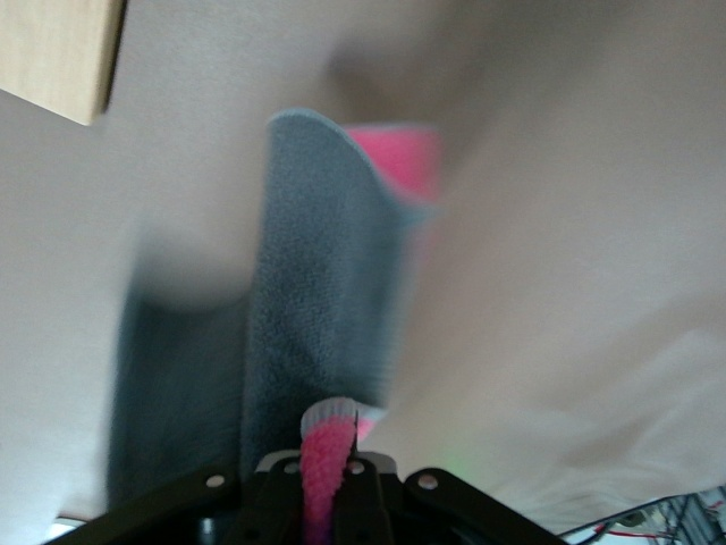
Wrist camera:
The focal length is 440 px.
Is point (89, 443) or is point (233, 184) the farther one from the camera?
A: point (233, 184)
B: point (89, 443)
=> B: point (89, 443)
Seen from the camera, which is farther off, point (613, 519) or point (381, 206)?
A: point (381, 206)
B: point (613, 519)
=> B: point (613, 519)
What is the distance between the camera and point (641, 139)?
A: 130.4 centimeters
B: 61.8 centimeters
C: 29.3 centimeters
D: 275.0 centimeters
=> C: 29.3 centimeters
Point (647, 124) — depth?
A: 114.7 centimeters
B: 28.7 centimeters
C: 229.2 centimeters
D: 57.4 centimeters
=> B: 28.7 centimeters
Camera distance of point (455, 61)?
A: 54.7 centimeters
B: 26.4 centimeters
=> B: 26.4 centimeters
